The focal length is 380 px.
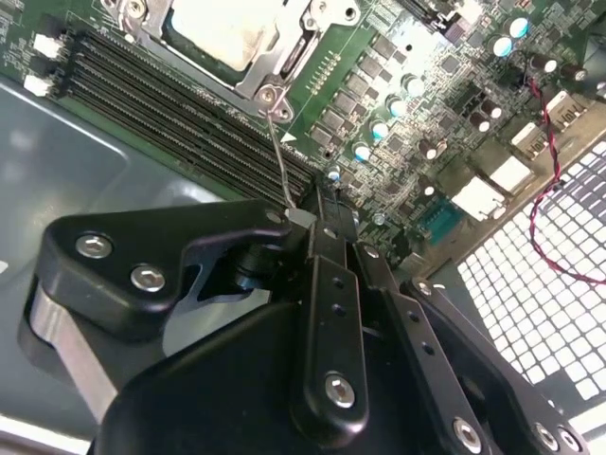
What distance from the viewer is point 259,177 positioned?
21.5 cm

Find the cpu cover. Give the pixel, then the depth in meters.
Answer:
[285, 60], 0.177 meters

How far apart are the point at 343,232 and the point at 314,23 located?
103 millimetres

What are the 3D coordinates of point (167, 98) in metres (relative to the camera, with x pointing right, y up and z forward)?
(-0.069, 0.065, 0.192)

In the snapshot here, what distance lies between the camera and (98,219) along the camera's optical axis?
0.08 m

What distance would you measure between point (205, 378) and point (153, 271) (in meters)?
0.02

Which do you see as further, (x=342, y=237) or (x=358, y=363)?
(x=342, y=237)

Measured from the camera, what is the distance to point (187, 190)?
21.6 centimetres

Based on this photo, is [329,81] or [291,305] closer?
[291,305]

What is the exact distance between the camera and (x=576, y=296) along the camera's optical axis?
13.9cm

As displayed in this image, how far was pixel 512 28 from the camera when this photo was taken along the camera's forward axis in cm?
16.5

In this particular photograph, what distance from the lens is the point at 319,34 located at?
0.561 ft

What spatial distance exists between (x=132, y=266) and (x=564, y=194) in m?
0.18

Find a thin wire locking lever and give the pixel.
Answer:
(283,172)

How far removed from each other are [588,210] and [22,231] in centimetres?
30.5

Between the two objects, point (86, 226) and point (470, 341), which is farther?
point (470, 341)

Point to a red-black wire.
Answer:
[549,189]

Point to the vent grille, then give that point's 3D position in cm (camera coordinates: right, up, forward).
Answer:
(540, 302), at (9.6, -3.1, 15.0)

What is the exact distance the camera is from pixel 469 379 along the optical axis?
3.73 inches

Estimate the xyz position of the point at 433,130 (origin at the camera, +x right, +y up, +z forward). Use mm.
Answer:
(70, 51, 199)

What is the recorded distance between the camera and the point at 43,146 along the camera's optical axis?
0.646 feet
